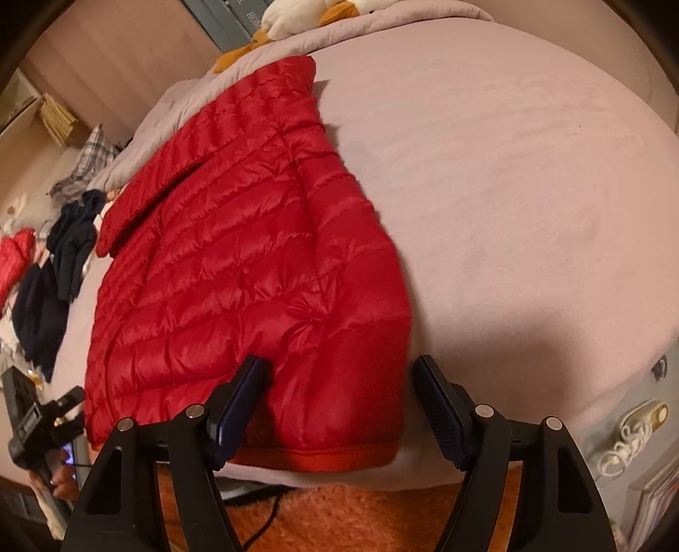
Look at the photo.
The spot at pixel (517, 362) sits 3.5 inches from the camera.
The spot at pixel (198, 320) has a depth from the camera of 5.6 inches.
The camera sees the spot at pixel (374, 237) at a depth of 5.0 inches.
The depth of the spot at pixel (502, 178) is 5.0 inches.
The spot at pixel (400, 189) sits 6.0 inches from the camera.
